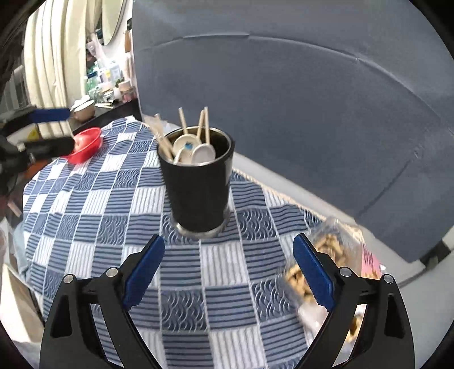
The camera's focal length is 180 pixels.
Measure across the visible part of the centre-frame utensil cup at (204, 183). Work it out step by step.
True size ~ 9.3 cm
Opposite edges: (167, 192), (229, 178)
Size in pixels = sqrt((229 - 167)**2 + (192 - 178)**2) = 64 px
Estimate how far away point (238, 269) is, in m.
0.266
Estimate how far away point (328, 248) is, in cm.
25.2
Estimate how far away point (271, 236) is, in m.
0.312
